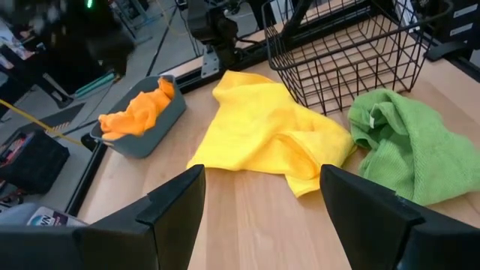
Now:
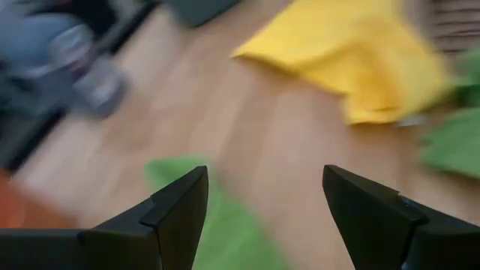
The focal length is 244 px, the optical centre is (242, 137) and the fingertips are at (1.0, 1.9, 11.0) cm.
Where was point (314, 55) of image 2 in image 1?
[249, 150]
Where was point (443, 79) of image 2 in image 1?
[345, 138]
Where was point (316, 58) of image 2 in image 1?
[251, 152]
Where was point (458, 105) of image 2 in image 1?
[365, 152]
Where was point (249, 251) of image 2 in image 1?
out of view
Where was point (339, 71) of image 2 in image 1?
[270, 158]
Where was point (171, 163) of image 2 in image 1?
out of view
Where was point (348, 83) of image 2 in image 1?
[281, 165]
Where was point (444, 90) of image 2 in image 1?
[349, 145]
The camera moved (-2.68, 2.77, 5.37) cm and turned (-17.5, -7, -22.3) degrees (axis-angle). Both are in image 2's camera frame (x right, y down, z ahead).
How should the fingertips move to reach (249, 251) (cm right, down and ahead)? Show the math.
Match in image 1: out of view, so can't triangulate
Depth: about 22.2 cm
Right of the camera = (x - centre x) * depth / focal length = (249 - 242) * 22.2 / 244 = 0.6 cm
Down from the camera = (y - centre y) * depth / focal length = (251 - 137) * 22.2 / 244 = 10.4 cm
Offset = (right, down, depth) - fingertips = (0.6, 10.4, 22.2) - (1.0, 1.9, 11.0) = (-0.4, 8.5, 11.2) cm
Would closing now pinch that exact spot? no
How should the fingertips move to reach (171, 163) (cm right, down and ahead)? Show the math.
Match in image 1: out of view, so can't triangulate
Depth: about 29.4 cm
Right of the camera = (x - centre x) * depth / focal length = (171 - 242) * 29.4 / 244 = -8.6 cm
Down from the camera = (y - centre y) * depth / focal length = (163 - 137) * 29.4 / 244 = 3.1 cm
Offset = (right, down, depth) - fingertips = (-8.6, 3.1, 29.4) - (1.0, 1.9, 11.0) = (-9.6, 1.2, 18.4) cm
Would closing now pinch that exact spot? no
